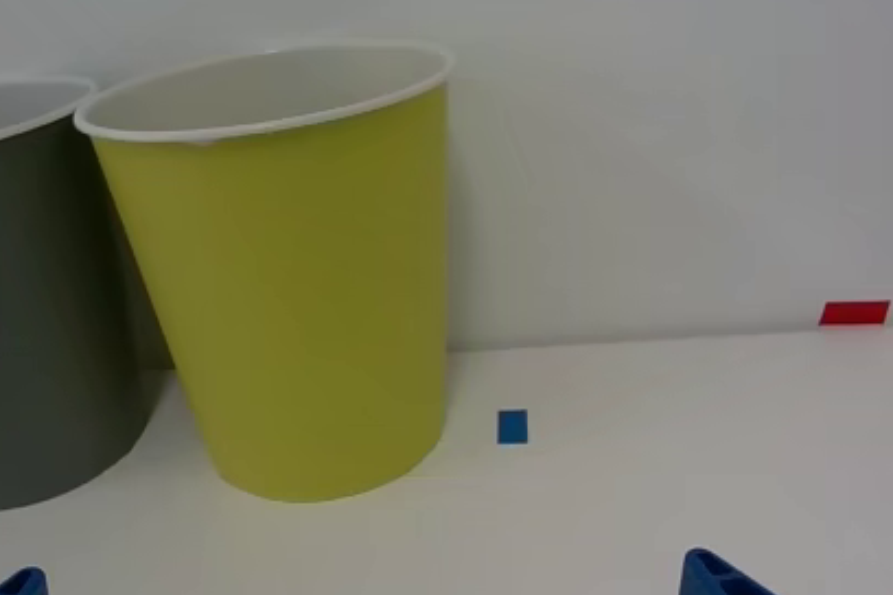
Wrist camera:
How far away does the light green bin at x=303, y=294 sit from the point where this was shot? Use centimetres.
44.3
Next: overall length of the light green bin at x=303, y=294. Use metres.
0.282
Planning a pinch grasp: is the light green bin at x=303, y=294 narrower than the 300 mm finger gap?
Yes.
